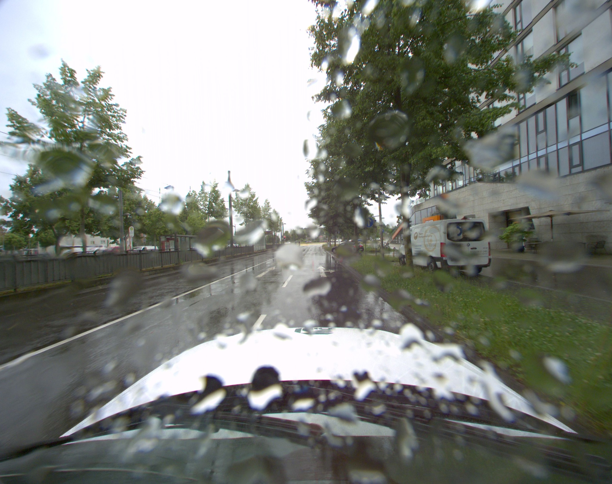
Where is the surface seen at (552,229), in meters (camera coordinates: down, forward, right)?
(-0.68, 14.43, 15.28)

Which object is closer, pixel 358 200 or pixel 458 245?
pixel 458 245

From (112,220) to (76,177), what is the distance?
36589mm

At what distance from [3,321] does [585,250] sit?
25.1 m

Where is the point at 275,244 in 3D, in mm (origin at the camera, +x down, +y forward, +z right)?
(876, 46232, -6953)

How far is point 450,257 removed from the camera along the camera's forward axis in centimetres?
904

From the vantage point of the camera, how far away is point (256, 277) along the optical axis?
34.6ft

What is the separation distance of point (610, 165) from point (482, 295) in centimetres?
1580

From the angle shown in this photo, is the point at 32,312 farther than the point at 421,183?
No

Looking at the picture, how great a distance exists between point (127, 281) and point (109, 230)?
36.4 m

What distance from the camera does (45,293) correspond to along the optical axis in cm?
657

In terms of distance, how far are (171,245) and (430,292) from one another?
114 ft

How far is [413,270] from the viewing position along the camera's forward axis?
8024 mm

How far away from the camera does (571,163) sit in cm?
1462

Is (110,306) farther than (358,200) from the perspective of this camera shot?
No

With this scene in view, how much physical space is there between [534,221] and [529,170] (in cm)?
387

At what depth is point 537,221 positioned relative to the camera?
16.8m

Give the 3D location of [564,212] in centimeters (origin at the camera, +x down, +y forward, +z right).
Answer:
(-156, 1283, 1424)

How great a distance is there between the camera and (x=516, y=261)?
42.4ft

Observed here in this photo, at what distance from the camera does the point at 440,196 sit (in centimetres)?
2909

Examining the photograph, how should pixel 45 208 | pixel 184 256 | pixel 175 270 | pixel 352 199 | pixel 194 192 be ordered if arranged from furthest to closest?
pixel 45 208 → pixel 194 192 → pixel 352 199 → pixel 184 256 → pixel 175 270

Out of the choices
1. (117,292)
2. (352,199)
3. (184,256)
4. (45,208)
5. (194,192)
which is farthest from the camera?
(45,208)

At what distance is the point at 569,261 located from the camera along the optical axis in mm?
11363
